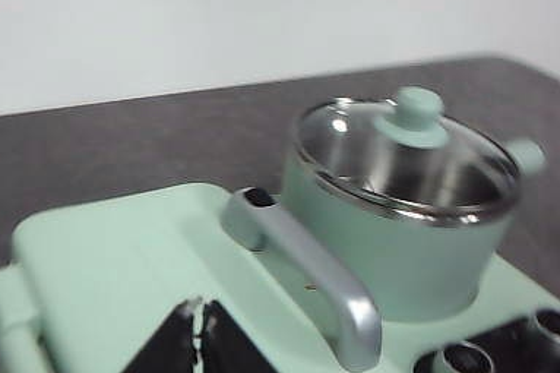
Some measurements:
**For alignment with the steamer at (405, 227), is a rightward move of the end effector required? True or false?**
true

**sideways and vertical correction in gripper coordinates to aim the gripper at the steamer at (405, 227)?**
12.4 centimeters to the right, 10.5 centimeters down

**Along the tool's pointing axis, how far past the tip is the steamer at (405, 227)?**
25.8 centimeters

